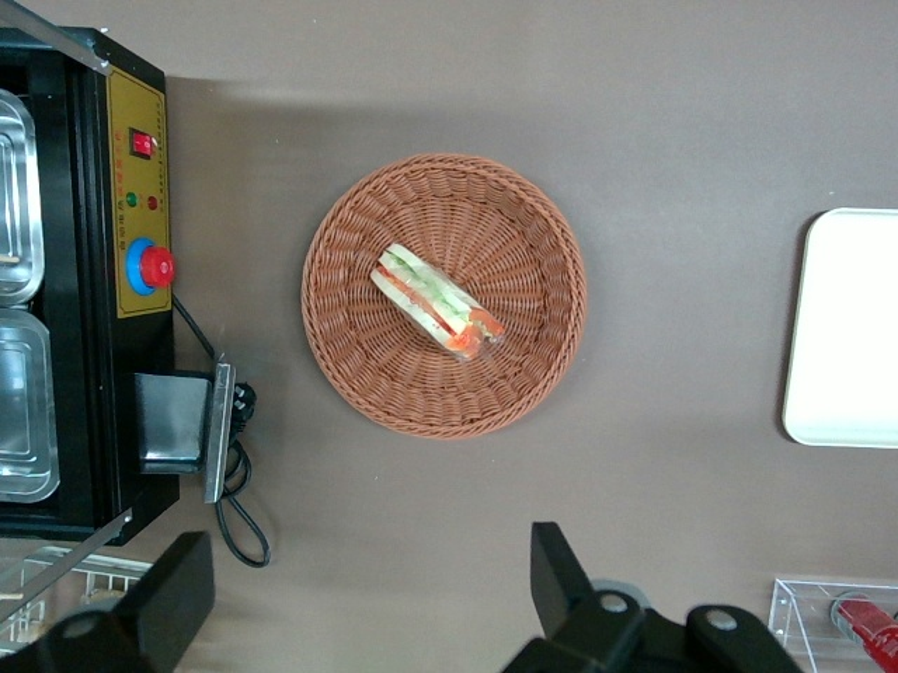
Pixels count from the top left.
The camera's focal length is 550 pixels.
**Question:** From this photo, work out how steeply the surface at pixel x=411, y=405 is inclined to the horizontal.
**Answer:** Roughly 48°.

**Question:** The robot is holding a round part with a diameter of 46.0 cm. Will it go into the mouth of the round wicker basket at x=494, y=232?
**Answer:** Nope.

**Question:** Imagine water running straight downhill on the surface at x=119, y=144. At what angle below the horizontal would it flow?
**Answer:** Roughly 89°.

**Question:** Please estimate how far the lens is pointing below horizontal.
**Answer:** Roughly 82°.

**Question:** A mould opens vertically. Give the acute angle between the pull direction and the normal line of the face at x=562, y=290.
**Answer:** Roughly 61°.

